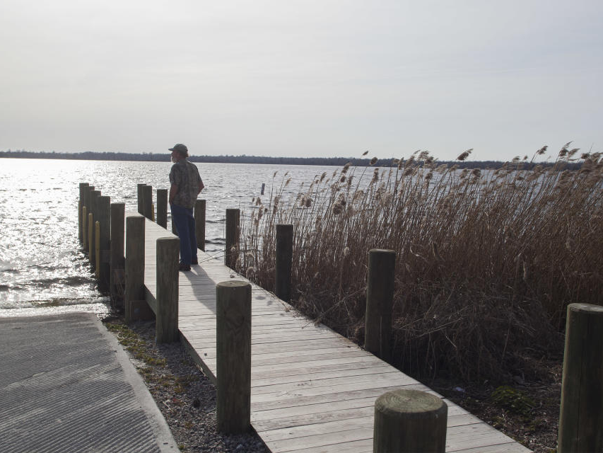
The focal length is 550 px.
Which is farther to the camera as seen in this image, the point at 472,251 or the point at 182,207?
the point at 182,207

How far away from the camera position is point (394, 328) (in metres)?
5.01

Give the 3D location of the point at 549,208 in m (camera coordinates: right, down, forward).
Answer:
(2.66, -0.19, 5.94)

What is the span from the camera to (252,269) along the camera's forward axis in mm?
8044

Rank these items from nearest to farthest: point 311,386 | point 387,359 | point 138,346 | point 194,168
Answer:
point 311,386 < point 387,359 < point 138,346 < point 194,168

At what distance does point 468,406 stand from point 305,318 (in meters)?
1.93

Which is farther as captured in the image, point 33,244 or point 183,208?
point 33,244

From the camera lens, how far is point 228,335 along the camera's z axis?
3333 mm

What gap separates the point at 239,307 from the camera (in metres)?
3.29

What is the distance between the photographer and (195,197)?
7.87 metres

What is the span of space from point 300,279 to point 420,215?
70.1 inches

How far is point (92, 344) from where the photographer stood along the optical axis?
5622mm

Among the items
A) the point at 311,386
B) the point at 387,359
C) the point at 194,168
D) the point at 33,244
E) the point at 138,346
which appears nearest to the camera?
the point at 311,386

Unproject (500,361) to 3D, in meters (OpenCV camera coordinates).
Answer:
(1.77, 1.20, 4.93)

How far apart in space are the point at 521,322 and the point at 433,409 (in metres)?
3.73

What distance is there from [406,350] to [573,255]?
2.08m

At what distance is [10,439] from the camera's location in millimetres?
3526

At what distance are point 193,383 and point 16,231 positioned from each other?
54.4ft

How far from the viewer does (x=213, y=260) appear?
8.92m

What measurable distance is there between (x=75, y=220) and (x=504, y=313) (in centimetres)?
2068

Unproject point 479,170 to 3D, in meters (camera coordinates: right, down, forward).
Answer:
(2.04, -0.64, 6.31)

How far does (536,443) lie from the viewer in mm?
3658

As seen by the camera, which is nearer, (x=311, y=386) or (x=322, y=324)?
(x=311, y=386)
